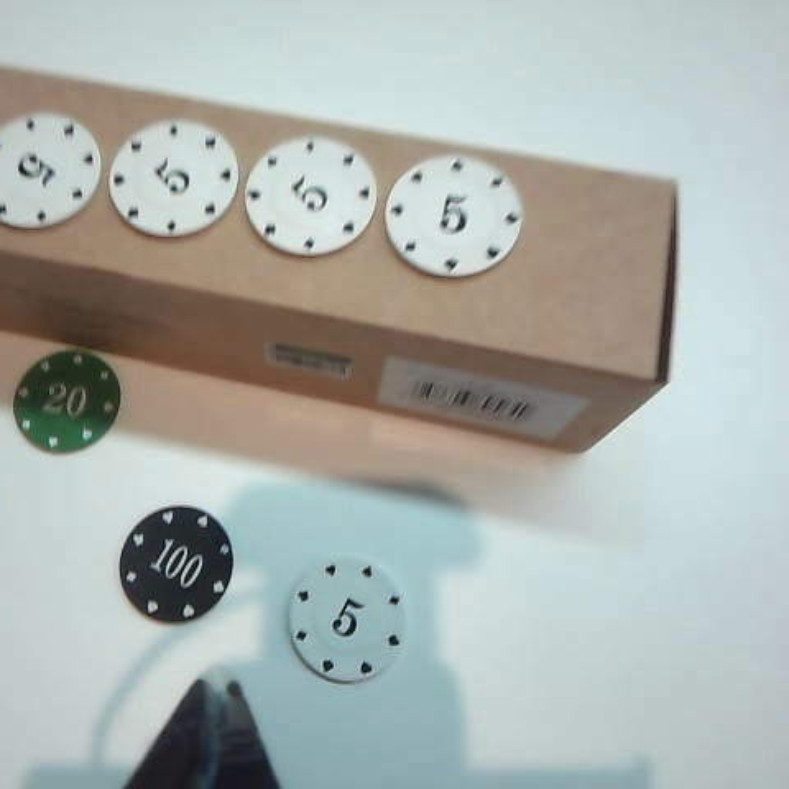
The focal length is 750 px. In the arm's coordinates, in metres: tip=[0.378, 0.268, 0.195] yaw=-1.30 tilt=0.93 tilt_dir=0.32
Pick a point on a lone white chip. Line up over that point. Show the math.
Lone white chip: pixel (349, 618)
Spot straight below the gripper: (291, 687)
Gap right in the image ≈ 0.019 m
Gap up in the image ≈ 0.022 m
Image right, in the arm's axes = (cos(yaw), sin(yaw)) = (cos(-1.30), sin(-1.30)) = (0.267, -0.964)
Image up, in the arm's axes = (-sin(yaw), cos(yaw)) = (0.964, 0.267)
Move = gap right · image right + gap up · image up = 0.019 · (0.267, -0.964) + 0.022 · (0.964, 0.267) = (0.026, -0.012) m
Goal = tip + move = (0.378, 0.268) + (0.026, -0.012) = (0.404, 0.256) m
Length of the move = √(0.026² + (-0.012)²) = 0.029 m
Already lined up (within 0.02 m)? 0.029 ≥ 0.02, so no
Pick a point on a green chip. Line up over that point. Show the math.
Green chip: pixel (66, 400)
Spot straight below the gripper: (291, 687)
Gap right in the image ≈ -0.083 m
Gap up in the image ≈ 0.096 m
Image right, in the arm's axes = (cos(yaw), sin(yaw)) = (cos(-1.30), sin(-1.30)) = (0.267, -0.964)
Image up, in the arm's axes = (-sin(yaw), cos(yaw)) = (0.964, 0.267)
Move = gap right · image right + gap up · image up = -0.083 · (0.267, -0.964) + 0.096 · (0.964, 0.267) = (0.070, 0.106) m
Goal = tip + move = (0.378, 0.268) + (0.070, 0.106) = (0.448, 0.374) m
Length of the move = √(0.070² + 0.106²) = 0.127 m
Already lined up (within 0.02 m)? 0.127 ≥ 0.02, so no
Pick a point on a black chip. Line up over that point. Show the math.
Black chip: pixel (176, 561)
Spot straight below the gripper: (291, 687)
Gap right in the image ≈ -0.039 m
Gap up in the image ≈ 0.039 m
Image right, in the arm's axes = (cos(yaw), sin(yaw)) = (cos(-1.30), sin(-1.30)) = (0.267, -0.964)
Image up, in the arm's axes = (-sin(yaw), cos(yaw)) = (0.964, 0.267)
Move = gap right · image right + gap up · image up = -0.039 · (0.267, -0.964) + 0.039 · (0.964, 0.267) = (0.027, 0.048) m
Goal = tip + move = (0.378, 0.268) + (0.027, 0.048) = (0.405, 0.316) m
Length of the move = √(0.027² + 0.048²) = 0.055 m
Already lined up (within 0.02 m)? 0.055 ≥ 0.02, so no
